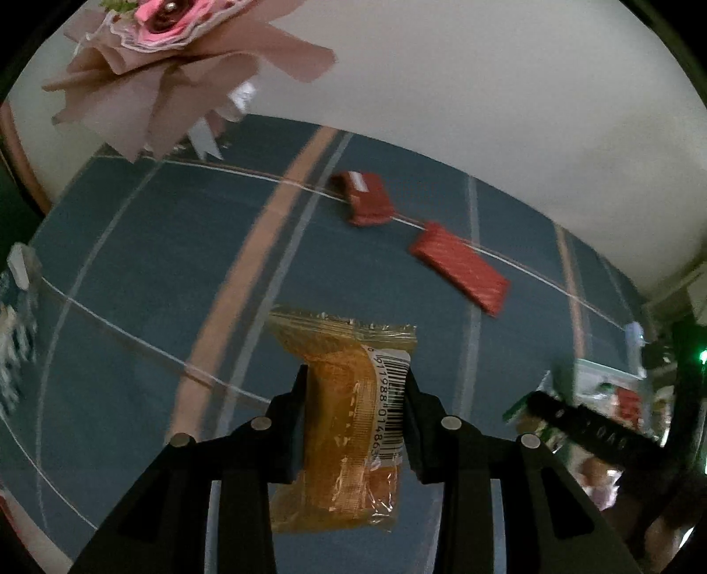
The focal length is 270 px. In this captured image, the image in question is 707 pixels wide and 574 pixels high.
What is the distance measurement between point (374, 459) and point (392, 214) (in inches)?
9.79

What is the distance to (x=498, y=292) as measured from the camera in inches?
10.84

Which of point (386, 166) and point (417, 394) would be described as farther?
point (386, 166)

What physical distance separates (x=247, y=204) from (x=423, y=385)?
0.836ft

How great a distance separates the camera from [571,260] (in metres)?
0.359

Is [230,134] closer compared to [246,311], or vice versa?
[246,311]

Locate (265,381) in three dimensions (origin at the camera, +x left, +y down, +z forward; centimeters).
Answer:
(7.0, 6.3, 20.2)

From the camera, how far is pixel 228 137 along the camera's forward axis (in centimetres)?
30.3

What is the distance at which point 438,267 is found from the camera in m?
0.272

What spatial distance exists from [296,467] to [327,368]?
39 mm

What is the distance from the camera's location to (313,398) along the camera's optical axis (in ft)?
0.313

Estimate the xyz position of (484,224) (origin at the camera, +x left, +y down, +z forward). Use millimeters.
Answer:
(-182, -108, 330)

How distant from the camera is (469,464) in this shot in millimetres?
56

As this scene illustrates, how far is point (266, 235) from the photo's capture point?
0.254m

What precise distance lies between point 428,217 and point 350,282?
0.139m

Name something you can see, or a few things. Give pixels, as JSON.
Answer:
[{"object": "clear barcoded wrapper", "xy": [349, 424]}]

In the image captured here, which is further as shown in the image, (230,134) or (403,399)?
(230,134)

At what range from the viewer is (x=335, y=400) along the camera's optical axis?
0.092 meters
